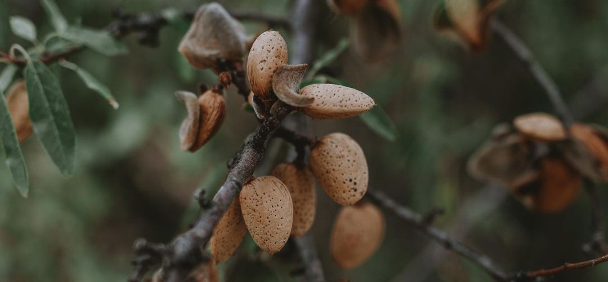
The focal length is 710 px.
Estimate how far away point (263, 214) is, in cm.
28.3
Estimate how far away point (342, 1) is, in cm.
41.7
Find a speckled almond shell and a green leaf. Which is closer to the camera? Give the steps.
Speckled almond shell: pixel (267, 212), depth ~ 28.3 cm
Green leaf: pixel (51, 115), depth ~ 34.3 cm
Comparison: 28.3 < 34.3
Closer to the camera: speckled almond shell
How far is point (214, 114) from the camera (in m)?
0.309
